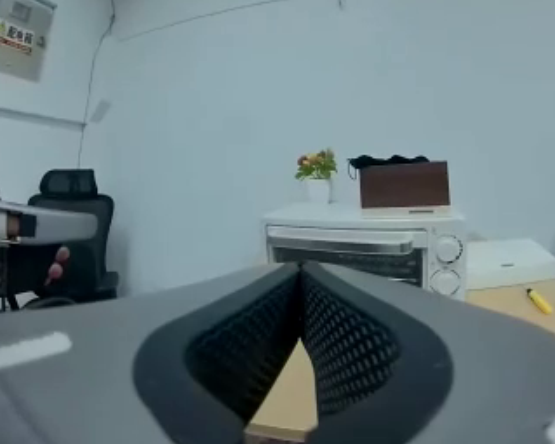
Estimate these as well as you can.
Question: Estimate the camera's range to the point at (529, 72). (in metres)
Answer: Approx. 0.889 m

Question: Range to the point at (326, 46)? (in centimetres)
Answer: Approx. 117.0 cm

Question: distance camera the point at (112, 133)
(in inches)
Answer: Approx. 65.4 in

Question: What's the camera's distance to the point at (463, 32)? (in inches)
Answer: Approx. 37.3 in

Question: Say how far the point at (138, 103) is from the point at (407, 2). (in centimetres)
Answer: Approx. 182.0 cm

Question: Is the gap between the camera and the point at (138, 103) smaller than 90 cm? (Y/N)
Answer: N

